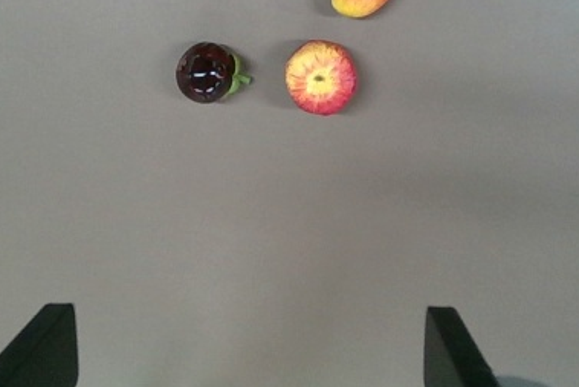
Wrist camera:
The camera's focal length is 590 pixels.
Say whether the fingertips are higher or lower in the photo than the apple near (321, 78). lower
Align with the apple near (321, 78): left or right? right
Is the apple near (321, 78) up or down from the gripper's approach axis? up
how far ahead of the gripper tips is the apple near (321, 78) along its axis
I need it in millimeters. 413
